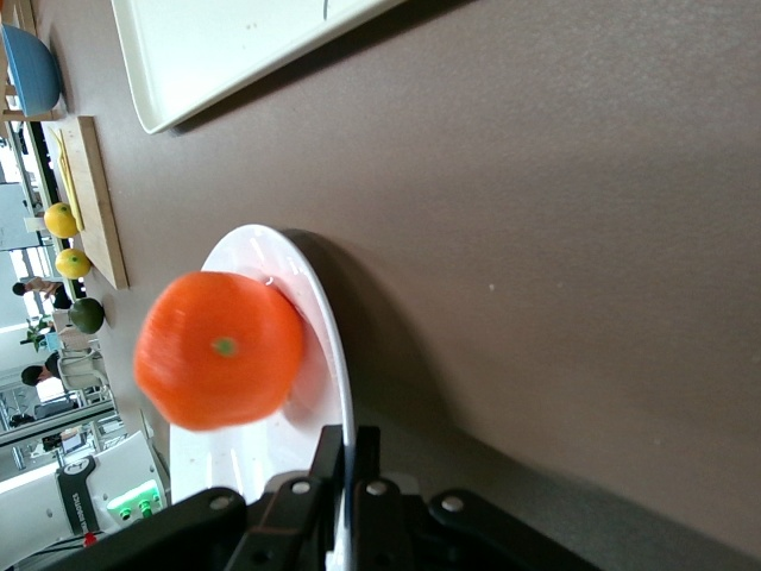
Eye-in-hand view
Moving sideways, through which edge could the orange at pixel x=220, y=339 leave the frame after the shorter trip: left or right?
Left

If you faced the camera, which of your ears, right or left, would be nearer to the plate at pixel x=239, y=458?
Right

